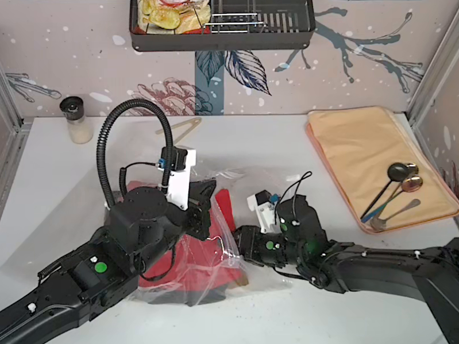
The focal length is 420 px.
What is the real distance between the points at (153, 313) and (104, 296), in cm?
38.0
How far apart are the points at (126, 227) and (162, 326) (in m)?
0.440
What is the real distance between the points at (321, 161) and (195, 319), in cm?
54.0
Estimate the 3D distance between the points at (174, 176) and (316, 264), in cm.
30.1
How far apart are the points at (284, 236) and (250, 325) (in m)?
0.239
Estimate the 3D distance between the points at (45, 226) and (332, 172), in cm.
72.7
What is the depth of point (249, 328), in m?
0.862
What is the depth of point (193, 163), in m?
0.623
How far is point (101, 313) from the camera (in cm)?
54.7
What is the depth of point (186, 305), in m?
0.840
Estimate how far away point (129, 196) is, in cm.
54.0
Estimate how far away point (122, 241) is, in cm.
52.9
